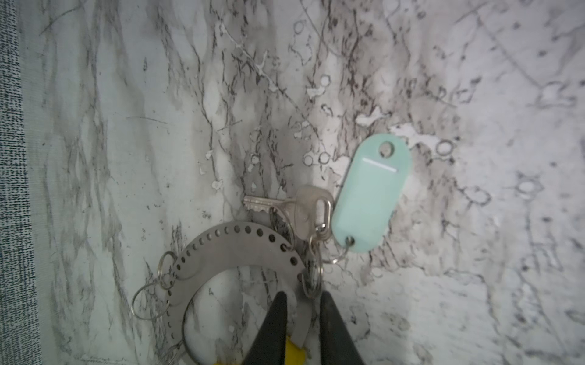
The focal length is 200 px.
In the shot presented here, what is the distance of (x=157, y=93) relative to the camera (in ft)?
0.484

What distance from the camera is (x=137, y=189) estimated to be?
0.546 ft

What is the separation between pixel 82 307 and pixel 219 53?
0.982 feet

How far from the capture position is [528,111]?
66 mm

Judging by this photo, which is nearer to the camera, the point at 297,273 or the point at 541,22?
the point at 541,22

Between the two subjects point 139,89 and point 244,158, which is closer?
point 244,158

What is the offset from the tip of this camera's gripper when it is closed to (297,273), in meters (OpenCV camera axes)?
(-0.001, -0.009, 0.012)

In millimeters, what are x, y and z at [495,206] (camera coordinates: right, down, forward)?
(68, 6, 71)

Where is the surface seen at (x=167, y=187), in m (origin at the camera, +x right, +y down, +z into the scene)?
(-0.098, 0.000, 0.149)

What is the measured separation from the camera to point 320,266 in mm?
101

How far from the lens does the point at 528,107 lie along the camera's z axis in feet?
0.217

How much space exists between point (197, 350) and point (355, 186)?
0.158 metres

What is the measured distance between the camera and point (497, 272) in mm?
72

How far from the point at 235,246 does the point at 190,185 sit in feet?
0.173

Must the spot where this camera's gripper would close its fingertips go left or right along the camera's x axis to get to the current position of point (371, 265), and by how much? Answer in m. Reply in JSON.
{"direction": "right", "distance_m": 0.032}

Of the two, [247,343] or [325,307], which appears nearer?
[325,307]

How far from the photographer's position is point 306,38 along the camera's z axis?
0.318ft

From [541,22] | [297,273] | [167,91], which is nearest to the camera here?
[541,22]

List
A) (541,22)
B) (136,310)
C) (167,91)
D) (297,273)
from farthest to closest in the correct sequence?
(136,310), (167,91), (297,273), (541,22)

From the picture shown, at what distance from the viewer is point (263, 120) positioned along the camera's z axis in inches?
4.33

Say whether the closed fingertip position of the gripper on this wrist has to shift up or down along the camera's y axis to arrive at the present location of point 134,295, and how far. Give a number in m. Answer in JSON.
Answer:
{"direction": "down", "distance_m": 0.037}

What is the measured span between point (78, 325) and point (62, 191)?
14.6cm

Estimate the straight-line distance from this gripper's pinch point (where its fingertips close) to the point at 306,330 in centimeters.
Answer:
2.1

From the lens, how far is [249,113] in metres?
0.113

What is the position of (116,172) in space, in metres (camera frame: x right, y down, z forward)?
(-0.162, -0.012, 0.179)

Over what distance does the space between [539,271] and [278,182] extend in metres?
0.103

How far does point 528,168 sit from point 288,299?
0.111 meters
